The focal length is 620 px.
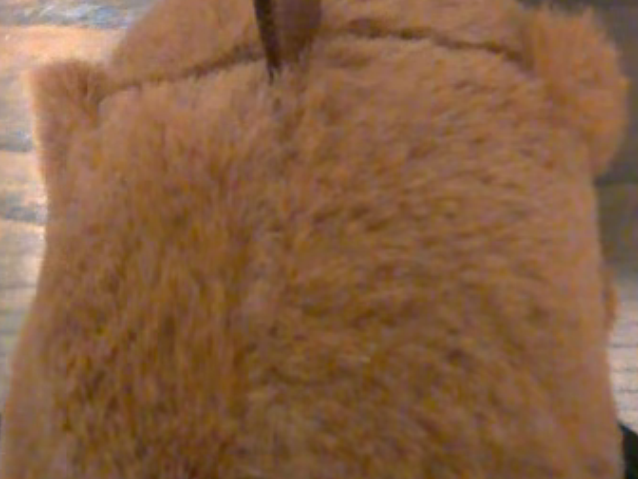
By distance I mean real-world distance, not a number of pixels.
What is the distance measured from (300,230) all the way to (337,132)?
11 mm

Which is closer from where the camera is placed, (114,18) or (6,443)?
(6,443)

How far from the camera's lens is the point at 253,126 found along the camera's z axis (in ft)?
0.210

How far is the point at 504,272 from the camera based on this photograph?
0.200ft

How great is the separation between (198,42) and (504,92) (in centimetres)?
3.4

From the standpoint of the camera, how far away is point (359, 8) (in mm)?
68

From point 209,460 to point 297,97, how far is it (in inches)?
1.44

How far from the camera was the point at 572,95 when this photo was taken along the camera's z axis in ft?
0.224

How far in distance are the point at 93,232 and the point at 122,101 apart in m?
0.016

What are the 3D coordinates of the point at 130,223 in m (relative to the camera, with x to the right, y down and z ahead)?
(-0.019, -0.002, 0.062)

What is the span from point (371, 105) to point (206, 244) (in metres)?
0.022

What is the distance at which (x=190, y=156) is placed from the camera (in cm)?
6.4

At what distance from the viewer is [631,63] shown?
0.105m

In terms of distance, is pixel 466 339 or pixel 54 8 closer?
pixel 466 339

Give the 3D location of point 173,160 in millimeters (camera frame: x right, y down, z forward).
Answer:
(-15, -8, 64)

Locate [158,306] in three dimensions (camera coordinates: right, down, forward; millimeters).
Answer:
(-16, 7, 60)

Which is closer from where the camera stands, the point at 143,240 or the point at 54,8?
the point at 143,240

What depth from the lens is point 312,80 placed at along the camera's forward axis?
65 millimetres

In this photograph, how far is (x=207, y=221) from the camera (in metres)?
0.062

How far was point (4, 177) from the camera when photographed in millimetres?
126
